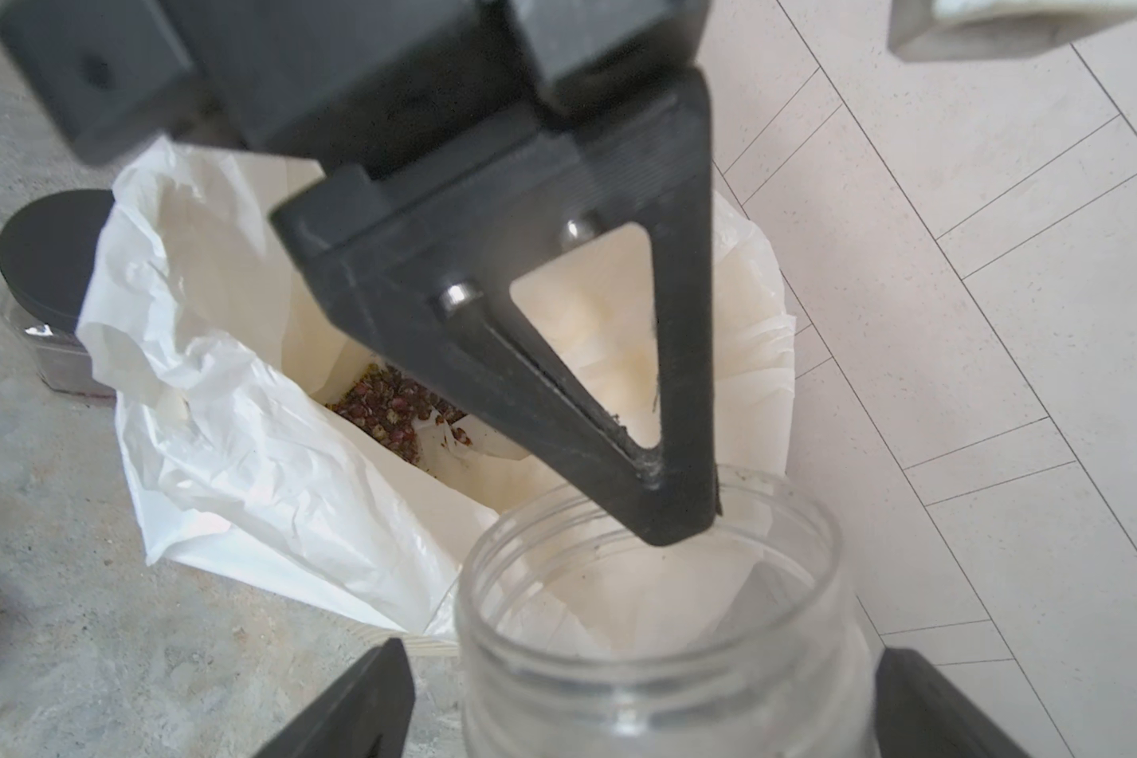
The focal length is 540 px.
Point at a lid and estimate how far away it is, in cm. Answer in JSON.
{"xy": [48, 242], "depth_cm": 29.7}
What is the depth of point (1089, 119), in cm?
36.0
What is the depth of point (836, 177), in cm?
48.1
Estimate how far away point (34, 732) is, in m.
0.292
